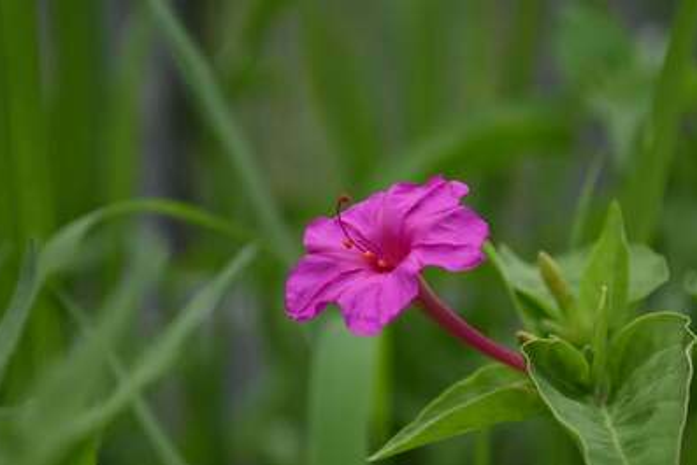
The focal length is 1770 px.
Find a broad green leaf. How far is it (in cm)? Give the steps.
Location: (467, 409)
Edges: (369, 458), (531, 383)
Span in the image = sqrt((531 - 369)^2 + (458 - 383)^2) = 179 px
Real span: about 2.3 cm
Distance from the camera = focal length * real span / span in the image = 1770 * 2.3 / 179 = 22.7 cm
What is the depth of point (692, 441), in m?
0.291
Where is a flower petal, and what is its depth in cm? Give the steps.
Location: (318, 283)
Edges: (287, 306), (360, 262)
Span in the image = sqrt((360 - 287)^2 + (306 - 262)^2) = 85 px
Real span: about 1.1 cm
Distance from the camera = focal length * real span / span in the image = 1770 * 1.1 / 85 = 22.9 cm
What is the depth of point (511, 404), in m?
0.227
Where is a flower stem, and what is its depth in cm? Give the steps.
Location: (464, 329)
Edges: (418, 293), (524, 371)
Span in the image = sqrt((524 - 418)^2 + (371 - 293)^2) = 132 px
Real span: about 1.7 cm
Distance from the camera = focal length * real span / span in the image = 1770 * 1.7 / 132 = 22.8 cm
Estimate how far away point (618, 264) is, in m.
0.243
